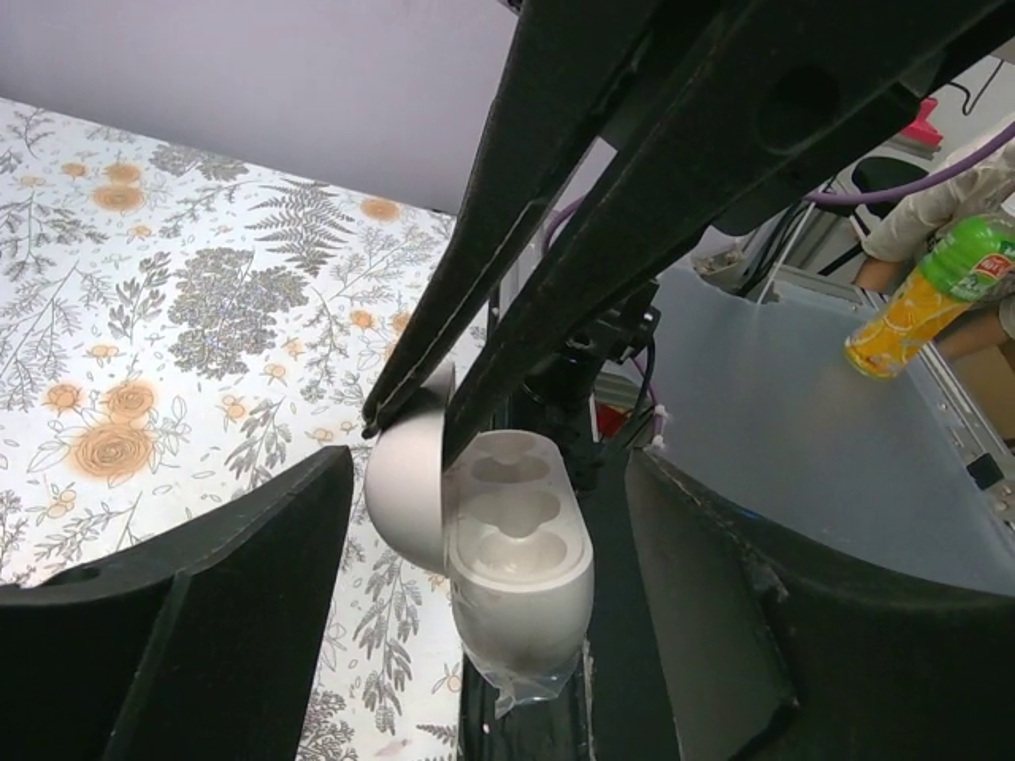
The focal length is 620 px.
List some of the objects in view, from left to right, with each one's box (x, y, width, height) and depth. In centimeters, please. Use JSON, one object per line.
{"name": "white plastic container", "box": [446, 431, 147, 248], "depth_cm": 10.5}
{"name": "orange juice bottle", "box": [845, 197, 170, 182], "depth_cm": 57.9}

